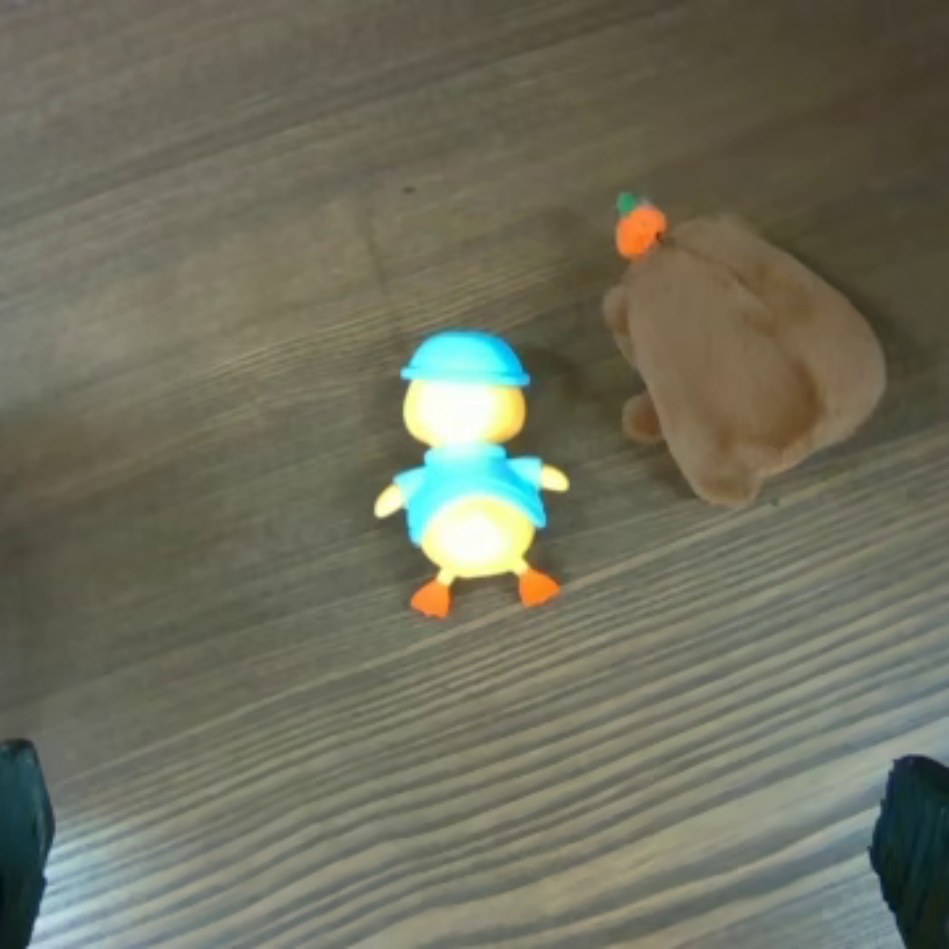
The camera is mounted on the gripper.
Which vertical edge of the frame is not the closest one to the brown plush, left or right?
Left.
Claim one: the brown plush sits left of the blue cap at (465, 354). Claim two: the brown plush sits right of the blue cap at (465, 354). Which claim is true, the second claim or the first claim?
The second claim.
